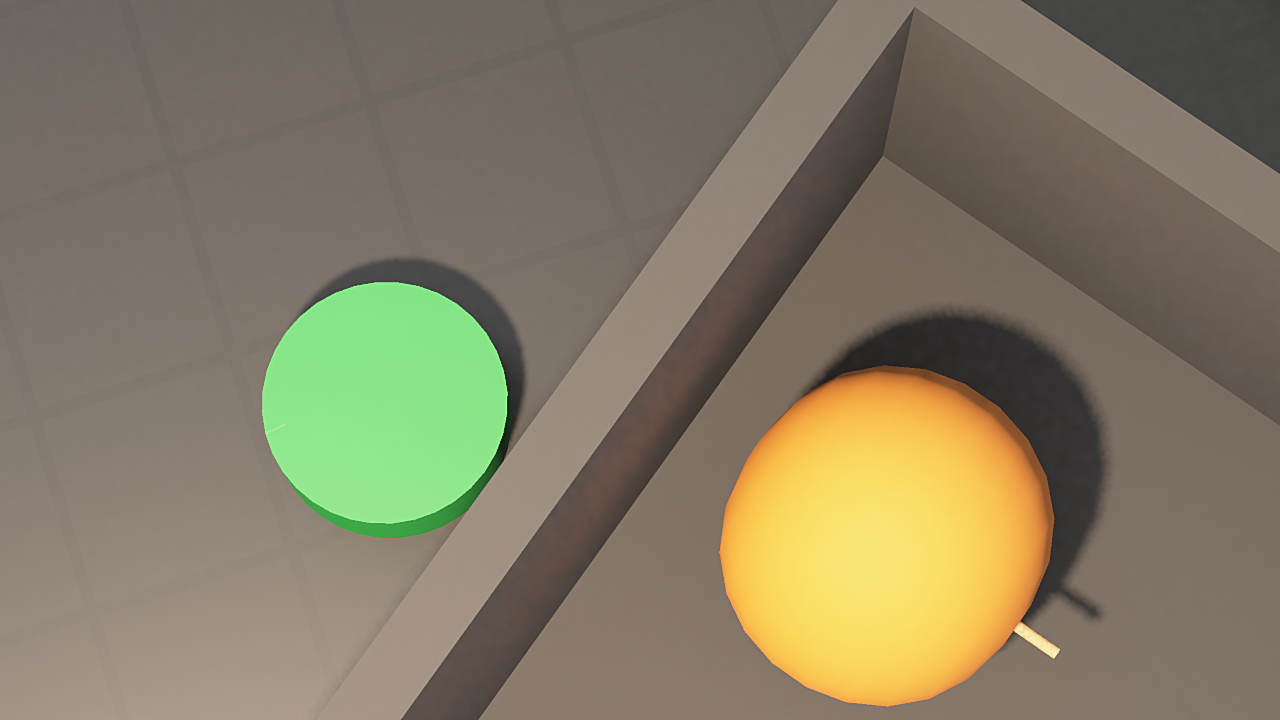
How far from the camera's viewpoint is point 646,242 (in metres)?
0.853

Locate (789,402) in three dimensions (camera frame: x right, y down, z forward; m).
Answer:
(0.033, 0.009, 0.843)

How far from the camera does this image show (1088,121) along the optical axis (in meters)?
0.734

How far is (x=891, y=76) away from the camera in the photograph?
775 mm

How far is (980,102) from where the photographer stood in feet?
2.518

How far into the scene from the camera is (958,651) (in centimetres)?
77.7

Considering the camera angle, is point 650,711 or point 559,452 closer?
point 559,452

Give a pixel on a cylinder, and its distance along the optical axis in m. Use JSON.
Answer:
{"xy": [387, 409], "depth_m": 0.825}

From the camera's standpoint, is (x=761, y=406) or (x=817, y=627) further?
(x=761, y=406)

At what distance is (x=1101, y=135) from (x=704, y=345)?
9.5 cm

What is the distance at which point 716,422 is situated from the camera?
2.763 ft

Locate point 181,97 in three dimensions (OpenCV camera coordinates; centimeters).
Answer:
(-10.4, -5.9, 86.1)

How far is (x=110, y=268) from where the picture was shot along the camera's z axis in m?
0.853

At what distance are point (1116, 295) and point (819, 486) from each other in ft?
0.325

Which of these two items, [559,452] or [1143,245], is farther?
[1143,245]

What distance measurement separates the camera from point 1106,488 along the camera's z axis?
838mm

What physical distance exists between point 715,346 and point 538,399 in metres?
0.067

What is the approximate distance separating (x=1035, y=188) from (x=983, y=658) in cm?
9.9
